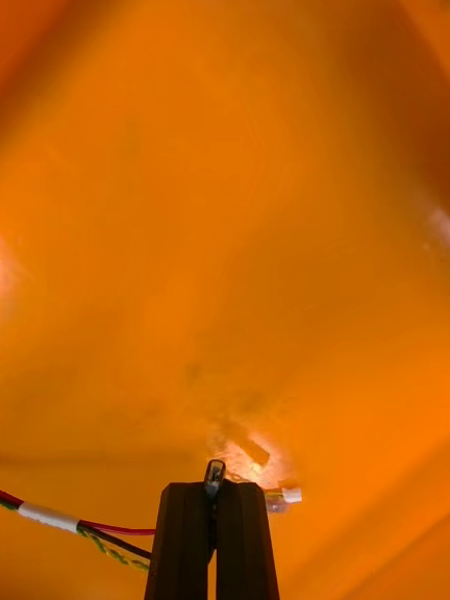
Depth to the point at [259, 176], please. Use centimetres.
around 14.2cm
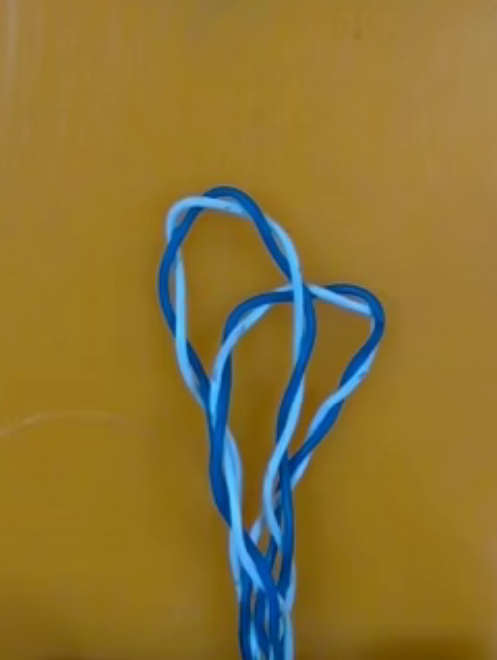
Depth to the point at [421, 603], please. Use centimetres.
around 10.5cm
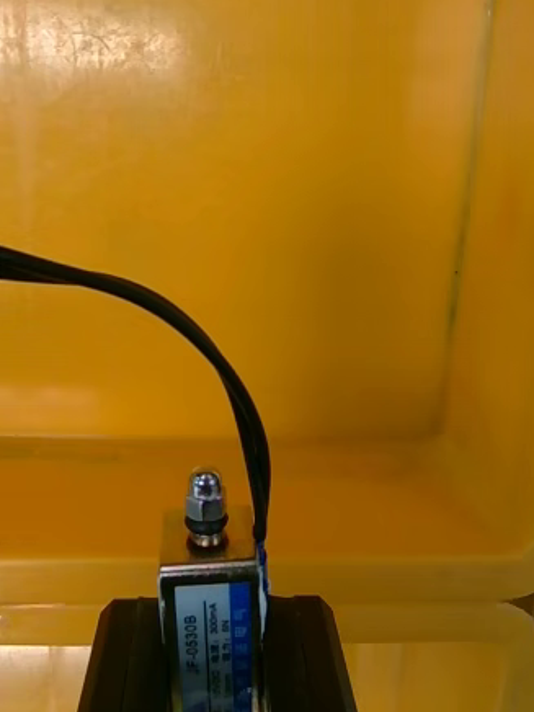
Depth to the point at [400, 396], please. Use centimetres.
around 24.6cm
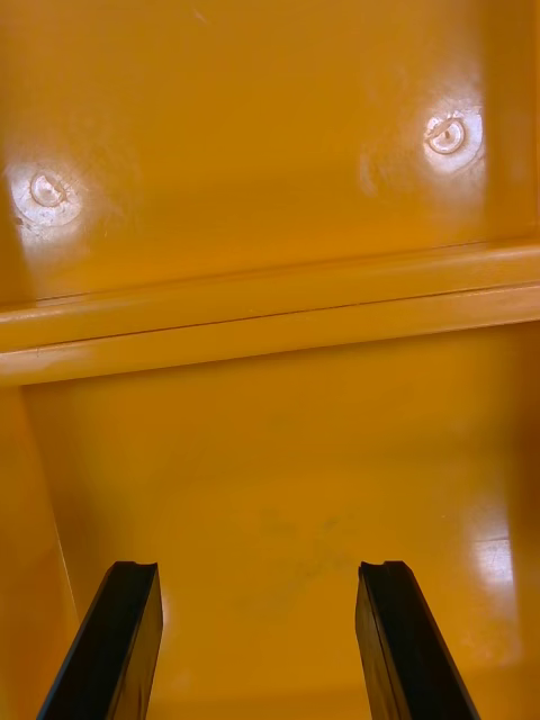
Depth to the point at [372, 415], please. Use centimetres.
around 25.2cm
